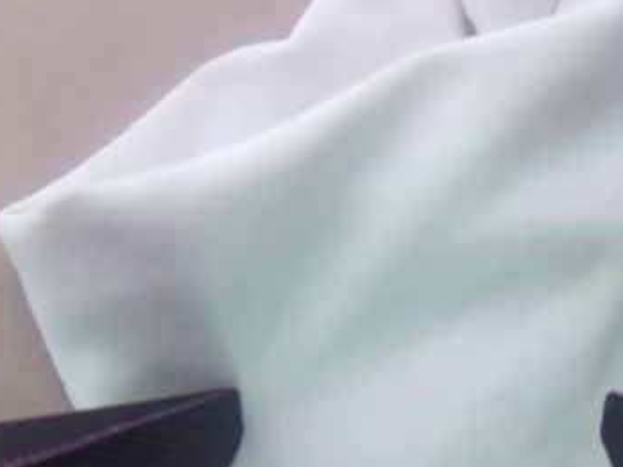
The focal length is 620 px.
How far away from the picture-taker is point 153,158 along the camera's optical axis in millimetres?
127

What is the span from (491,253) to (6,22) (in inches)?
5.13

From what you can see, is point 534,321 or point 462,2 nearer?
point 534,321

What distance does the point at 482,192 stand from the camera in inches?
4.84

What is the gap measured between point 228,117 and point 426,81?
0.042 metres

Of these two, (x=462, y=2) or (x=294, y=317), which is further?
(x=462, y=2)

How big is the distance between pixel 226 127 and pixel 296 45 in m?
0.027

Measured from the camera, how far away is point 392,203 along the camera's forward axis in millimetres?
120

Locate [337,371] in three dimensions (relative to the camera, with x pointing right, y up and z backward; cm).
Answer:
(0.5, -2.7, -12.1)

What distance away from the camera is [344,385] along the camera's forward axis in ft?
0.396

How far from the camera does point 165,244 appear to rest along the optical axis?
0.362 feet

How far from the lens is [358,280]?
0.393ft

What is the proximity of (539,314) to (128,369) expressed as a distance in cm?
8.5

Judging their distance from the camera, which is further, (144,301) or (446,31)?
(446,31)

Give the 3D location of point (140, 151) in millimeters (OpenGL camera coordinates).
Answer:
(-37, 18, -129)

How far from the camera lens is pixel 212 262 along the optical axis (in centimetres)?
11.3

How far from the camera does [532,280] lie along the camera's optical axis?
12.5cm

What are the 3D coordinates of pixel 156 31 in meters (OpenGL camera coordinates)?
(-0.041, 0.052, -0.151)

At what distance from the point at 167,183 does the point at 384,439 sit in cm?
6.6

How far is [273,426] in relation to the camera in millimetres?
119
